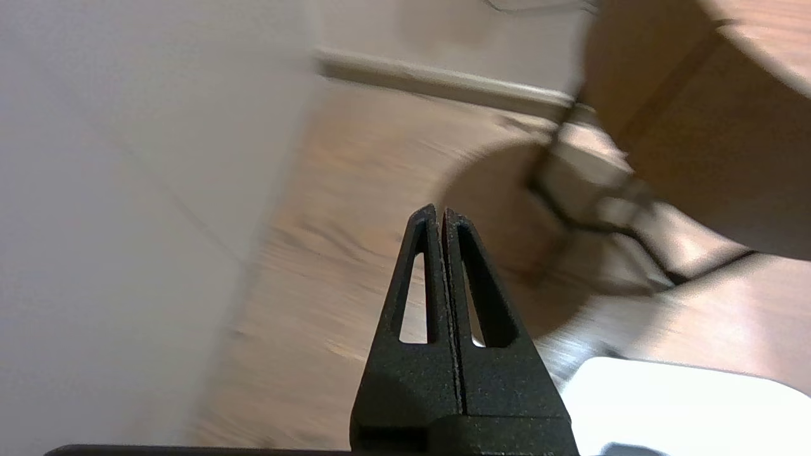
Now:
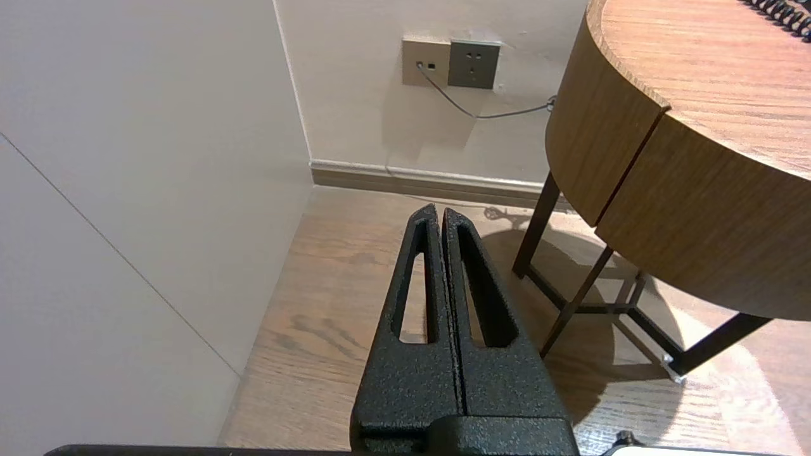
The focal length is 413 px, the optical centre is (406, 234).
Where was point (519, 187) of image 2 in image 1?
[538, 96]
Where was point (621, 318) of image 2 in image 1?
[617, 237]
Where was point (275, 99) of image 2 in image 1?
out of view
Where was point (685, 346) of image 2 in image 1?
[677, 267]
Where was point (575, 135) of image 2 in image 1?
[617, 46]
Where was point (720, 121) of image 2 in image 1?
[792, 41]
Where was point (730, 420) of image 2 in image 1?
[712, 340]
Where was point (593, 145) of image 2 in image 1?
[635, 60]
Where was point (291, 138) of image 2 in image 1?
[297, 22]
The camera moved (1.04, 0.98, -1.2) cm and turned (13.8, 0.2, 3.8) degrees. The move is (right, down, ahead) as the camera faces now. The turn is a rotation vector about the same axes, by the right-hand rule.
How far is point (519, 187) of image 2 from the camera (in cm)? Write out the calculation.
Same point in image 1: (538, 96)
Lens distortion: small
Corrected for the turn = (538, 96) rotated by (-13.8, -0.2, -3.8) degrees = (524, 192)
Parallax in x = 524 - 519 = 5 px, too small to triangulate
Depth ≈ 89.1 cm
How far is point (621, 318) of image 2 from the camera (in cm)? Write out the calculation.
Same point in image 1: (617, 237)
Lens distortion: small
Corrected for the turn = (617, 237) rotated by (-13.8, -0.2, -3.8) degrees = (624, 324)
Parallax in y = 324 - 318 = 6 px, too small to triangulate
Depth ≈ 77.3 cm
